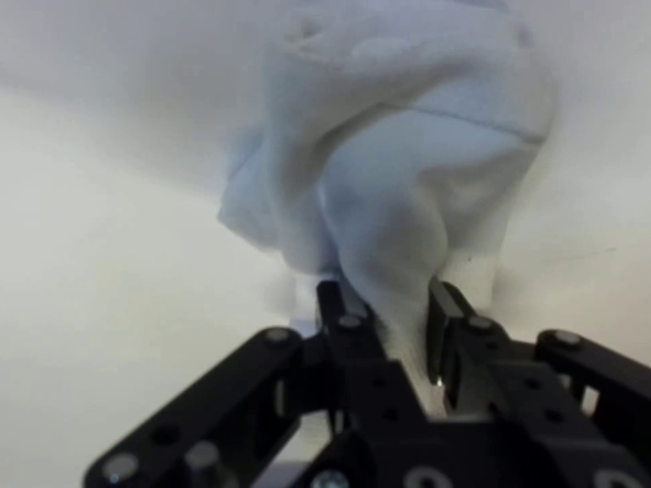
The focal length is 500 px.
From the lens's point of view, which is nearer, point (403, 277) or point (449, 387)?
point (449, 387)

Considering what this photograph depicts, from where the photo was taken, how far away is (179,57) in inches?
5.32

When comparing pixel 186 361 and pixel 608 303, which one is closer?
pixel 186 361

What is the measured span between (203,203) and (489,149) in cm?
9.6

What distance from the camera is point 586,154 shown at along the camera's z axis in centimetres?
18.8

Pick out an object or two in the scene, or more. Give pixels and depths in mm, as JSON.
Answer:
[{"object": "towel", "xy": [392, 184], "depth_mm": 153}]

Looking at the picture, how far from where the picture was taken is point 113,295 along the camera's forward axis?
0.644 feet

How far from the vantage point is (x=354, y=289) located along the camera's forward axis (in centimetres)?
15.4

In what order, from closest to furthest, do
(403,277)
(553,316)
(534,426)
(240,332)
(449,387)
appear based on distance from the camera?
(534,426) < (449,387) < (403,277) < (240,332) < (553,316)

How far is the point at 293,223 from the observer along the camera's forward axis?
17.3 centimetres

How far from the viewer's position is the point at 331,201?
16.3 centimetres

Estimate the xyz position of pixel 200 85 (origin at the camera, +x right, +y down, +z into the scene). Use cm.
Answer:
(-3.6, -4.6, 14.2)

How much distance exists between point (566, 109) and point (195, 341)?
0.577 feet

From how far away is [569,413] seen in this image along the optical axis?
0.307 feet

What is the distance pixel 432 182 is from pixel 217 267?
9.0cm

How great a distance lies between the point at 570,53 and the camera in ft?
0.514

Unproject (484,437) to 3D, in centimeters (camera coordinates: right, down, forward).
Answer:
(2.9, 3.6, 9.5)

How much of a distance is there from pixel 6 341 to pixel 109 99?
130mm
